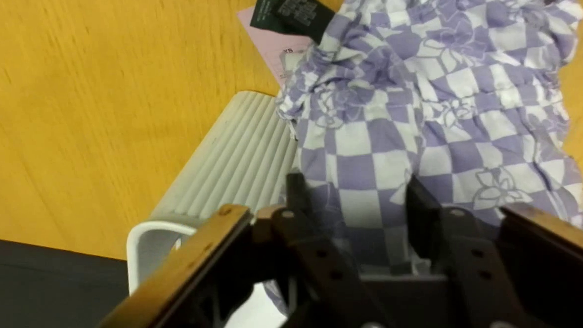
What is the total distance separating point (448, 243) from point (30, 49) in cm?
37.5

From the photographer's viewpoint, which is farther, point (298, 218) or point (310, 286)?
point (298, 218)

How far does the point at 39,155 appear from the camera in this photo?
1.351 ft

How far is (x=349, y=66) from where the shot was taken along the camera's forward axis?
0.158 metres

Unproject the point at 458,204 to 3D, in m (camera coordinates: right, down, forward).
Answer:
(0.067, 0.016, 0.146)

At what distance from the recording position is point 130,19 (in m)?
0.287

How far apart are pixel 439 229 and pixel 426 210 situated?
1.7cm

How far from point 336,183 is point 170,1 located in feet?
0.691

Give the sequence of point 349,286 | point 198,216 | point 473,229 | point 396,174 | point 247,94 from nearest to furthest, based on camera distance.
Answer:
point 349,286 < point 473,229 < point 396,174 < point 198,216 < point 247,94

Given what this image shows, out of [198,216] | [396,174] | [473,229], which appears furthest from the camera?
[198,216]

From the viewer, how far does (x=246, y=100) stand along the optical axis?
28.2 cm

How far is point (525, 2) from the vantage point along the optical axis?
0.539 ft

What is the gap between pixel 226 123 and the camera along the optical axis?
0.830 ft

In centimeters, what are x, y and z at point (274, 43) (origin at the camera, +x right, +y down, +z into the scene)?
(-1.3, -9.0, 27.1)

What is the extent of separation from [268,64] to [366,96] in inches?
5.92

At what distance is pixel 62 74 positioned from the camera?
334 mm

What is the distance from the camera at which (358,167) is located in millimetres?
146

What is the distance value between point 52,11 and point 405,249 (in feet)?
1.069

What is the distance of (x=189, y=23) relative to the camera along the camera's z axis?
0.917 feet

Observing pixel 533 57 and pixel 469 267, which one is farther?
pixel 533 57

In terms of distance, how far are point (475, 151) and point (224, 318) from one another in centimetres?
11.8

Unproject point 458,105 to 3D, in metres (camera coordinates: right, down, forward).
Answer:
(0.073, -0.025, 0.158)
